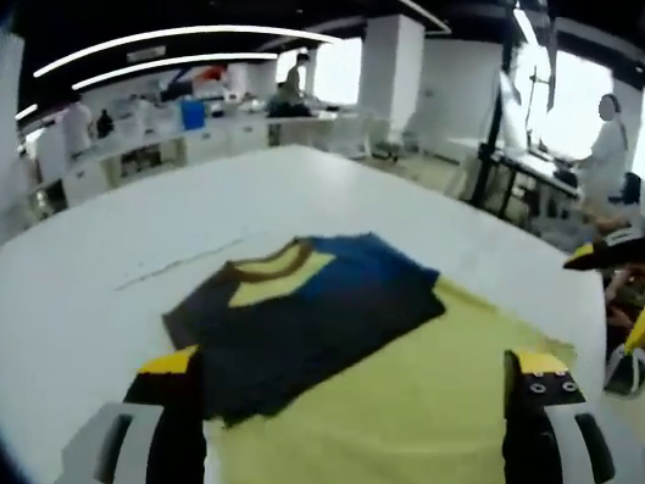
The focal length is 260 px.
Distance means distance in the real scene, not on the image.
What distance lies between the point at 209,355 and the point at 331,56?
20.822 ft

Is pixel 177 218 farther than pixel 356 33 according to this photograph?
No

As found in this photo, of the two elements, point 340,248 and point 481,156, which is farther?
point 481,156

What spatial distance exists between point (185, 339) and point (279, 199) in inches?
15.11

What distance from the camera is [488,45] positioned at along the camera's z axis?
281.9cm

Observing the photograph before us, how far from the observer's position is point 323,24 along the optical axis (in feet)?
13.510

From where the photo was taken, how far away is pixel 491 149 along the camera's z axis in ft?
2.152

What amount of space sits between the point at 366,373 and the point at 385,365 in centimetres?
2.2

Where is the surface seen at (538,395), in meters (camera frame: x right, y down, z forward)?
(0.069, 0.051, 0.051)

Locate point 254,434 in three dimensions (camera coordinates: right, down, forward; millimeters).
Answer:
(-60, 154, 162)

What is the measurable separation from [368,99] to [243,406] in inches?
187.25

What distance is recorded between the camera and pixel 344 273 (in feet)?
1.112

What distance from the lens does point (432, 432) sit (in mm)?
159

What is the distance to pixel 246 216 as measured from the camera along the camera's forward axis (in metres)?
0.491

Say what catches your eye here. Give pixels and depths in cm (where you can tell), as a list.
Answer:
- dark folded garment (305, 318): 27.4 cm
- white table (61, 312)
- faint strip (177, 263): 35.5 cm
- yellow template sheet (415, 428): 16.5 cm
- standing person (610, 142)

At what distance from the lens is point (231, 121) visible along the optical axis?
2324 mm

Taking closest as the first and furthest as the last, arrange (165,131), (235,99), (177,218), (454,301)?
(454,301)
(177,218)
(165,131)
(235,99)

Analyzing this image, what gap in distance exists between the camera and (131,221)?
473mm
